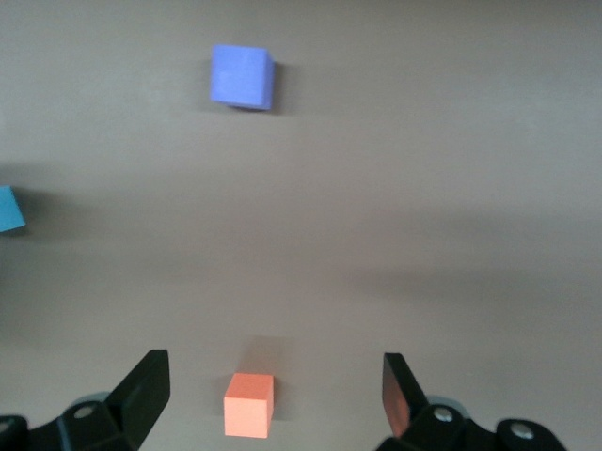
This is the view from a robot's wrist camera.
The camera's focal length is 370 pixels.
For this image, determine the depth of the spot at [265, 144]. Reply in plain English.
About 18.8 inches.
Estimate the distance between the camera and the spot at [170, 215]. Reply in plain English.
Approximately 20.0 inches.
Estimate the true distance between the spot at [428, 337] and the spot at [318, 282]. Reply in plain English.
Roughly 7.1 inches.
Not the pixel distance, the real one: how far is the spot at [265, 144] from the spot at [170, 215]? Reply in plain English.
My estimate is 6.6 inches.
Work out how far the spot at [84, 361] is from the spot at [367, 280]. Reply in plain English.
I'd say 18.2 inches.
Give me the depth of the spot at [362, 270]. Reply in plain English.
Its depth is about 20.0 inches.
